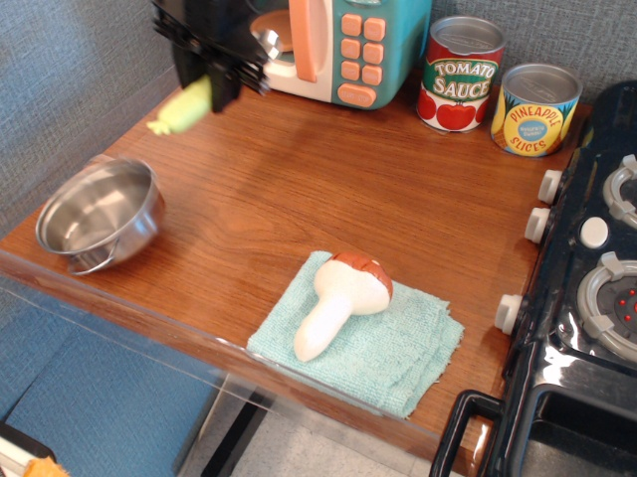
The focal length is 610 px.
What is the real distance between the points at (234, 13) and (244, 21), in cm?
1.7
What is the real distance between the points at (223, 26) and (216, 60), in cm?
3.0
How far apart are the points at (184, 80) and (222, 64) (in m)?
0.050
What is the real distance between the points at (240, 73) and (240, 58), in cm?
1.7
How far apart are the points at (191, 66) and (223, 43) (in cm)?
4.9
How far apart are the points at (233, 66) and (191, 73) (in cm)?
5.0
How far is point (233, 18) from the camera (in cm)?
42.4
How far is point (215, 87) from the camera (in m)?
0.450
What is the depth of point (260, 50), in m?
0.425
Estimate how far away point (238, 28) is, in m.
0.435
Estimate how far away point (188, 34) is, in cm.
44.4
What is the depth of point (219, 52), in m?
0.445
